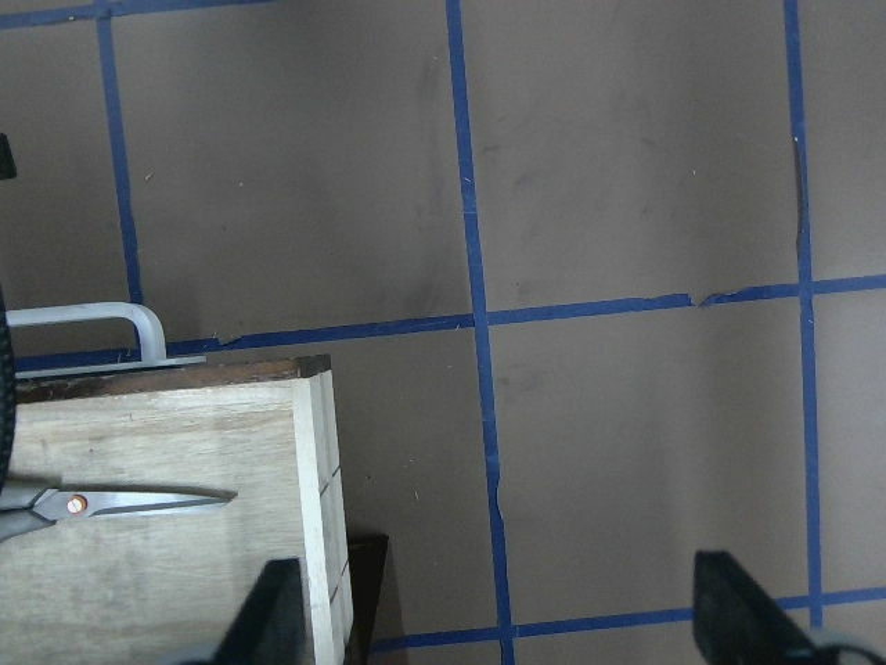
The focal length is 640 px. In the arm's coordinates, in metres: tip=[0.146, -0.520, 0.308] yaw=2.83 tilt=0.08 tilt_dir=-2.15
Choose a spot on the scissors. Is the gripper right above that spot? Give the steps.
Scissors: pixel (32, 506)
Spot straight below the gripper: (457, 400)
Error right in the image ≈ -0.232 m
Error up in the image ≈ -0.035 m
Image right, in the arm's axes = (cos(yaw), sin(yaw)) = (cos(2.83), sin(2.83)) = (-0.952, 0.307)
Image up, in the arm's axes = (-sin(yaw), cos(yaw)) = (-0.307, -0.952)
Move = error right · image right + error up · image up = -0.232 · (-0.952, 0.307) + (-0.035) · (-0.307, -0.952) = (0.232, -0.038) m
New position = tip + move = (0.146, -0.520) + (0.232, -0.038) = (0.378, -0.558) m
Distance to move = √(0.232² + (-0.038)²) = 0.235 m
Lined up (within 0.02 m)? 0.235 ≥ 0.02, so no
